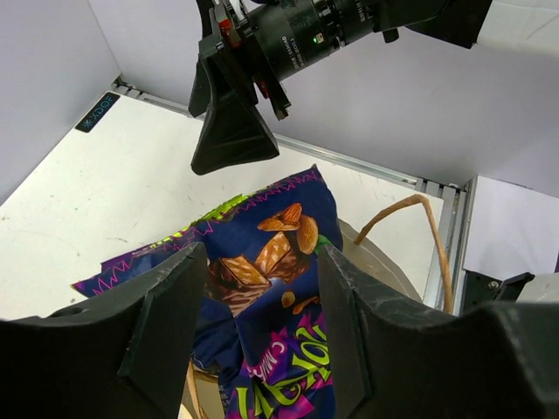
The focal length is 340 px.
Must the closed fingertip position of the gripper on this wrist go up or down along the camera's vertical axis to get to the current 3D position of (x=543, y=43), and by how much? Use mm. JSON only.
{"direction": "up", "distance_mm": 108}

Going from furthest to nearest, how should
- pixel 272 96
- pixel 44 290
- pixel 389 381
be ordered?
pixel 44 290 > pixel 272 96 > pixel 389 381

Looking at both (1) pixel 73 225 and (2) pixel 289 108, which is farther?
(2) pixel 289 108

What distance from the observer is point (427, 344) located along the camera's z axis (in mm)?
46

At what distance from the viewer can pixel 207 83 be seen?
0.336m

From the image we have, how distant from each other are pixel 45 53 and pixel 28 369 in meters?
0.693

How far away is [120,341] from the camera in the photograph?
0.232 ft

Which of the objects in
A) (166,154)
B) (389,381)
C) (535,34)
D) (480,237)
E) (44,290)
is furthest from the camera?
(166,154)

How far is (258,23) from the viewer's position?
246 mm

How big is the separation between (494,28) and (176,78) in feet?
2.014

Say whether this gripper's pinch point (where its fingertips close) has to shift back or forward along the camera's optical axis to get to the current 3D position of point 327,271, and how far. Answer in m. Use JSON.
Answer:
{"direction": "back", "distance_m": 0.023}

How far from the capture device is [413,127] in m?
0.572

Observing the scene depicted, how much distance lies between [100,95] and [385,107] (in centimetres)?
56.9

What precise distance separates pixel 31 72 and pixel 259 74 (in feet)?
1.674

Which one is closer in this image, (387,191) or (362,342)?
(362,342)

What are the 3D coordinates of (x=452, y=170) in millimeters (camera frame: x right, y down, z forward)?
(326, -76, 617)

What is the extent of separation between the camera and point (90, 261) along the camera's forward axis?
535mm

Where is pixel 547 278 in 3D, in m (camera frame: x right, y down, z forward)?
(0.280, 0.067, 0.346)

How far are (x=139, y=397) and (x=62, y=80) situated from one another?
70.0cm

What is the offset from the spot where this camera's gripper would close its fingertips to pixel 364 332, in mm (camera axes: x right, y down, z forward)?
(25, 9, -75)

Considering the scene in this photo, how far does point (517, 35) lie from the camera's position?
18.6 centimetres

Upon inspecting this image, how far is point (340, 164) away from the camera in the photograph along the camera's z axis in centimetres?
63.3

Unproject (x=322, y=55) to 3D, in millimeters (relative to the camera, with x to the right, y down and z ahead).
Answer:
(38, -121, 261)

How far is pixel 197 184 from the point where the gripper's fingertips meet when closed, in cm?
47.7

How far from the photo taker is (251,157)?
29.0cm

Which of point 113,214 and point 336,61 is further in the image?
point 113,214

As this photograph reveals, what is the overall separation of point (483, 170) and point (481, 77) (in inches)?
7.58
